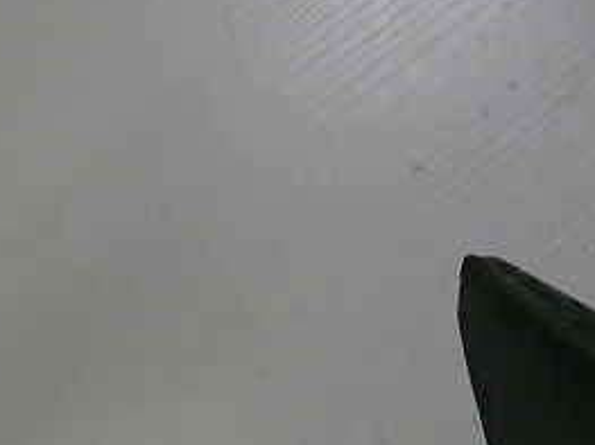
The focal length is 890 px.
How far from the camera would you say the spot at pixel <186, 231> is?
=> approx. 31.9 centimetres
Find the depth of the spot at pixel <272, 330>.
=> approx. 31.3 centimetres
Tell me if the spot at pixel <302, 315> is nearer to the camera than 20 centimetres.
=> no
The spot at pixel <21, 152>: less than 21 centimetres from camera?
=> no
